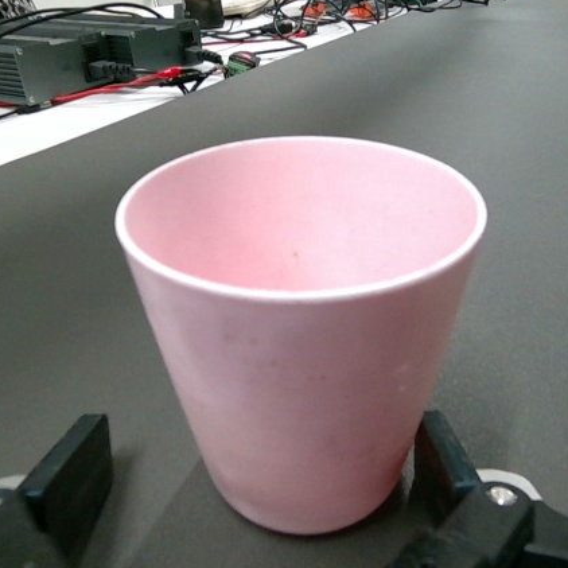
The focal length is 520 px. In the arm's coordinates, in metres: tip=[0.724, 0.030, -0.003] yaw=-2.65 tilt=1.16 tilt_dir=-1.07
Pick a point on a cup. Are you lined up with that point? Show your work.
Cup: at (300, 326)
Where the gripper would land if lowered vertically: (264, 448)
Gap right in the picture: about 0.014 m
Gap up in the picture: about -0.048 m (measured parallel to the ground, though from here the point appears above the landing spot)
Picture right, in the arm's axes = (cos(yaw), sin(yaw)) = (cos(-2.65), sin(-2.65)) = (-0.882, -0.472)
Picture up, in the arm's axes = (-sin(yaw), cos(yaw)) = (0.472, -0.882)
Move = gap right * picture right + gap up * picture up = 0.014 * (-0.882, -0.472) + (-0.048) * (0.472, -0.882) = (-0.035, 0.036) m
Goal = tip + move = (0.724, 0.030) + (-0.035, 0.036) = (0.689, 0.066) m
Length of the move = sqrt((-0.035)^2 + 0.036^2) = 0.050 m
Lined up (within 0.02 m)? 0.050 >= 0.02, so no
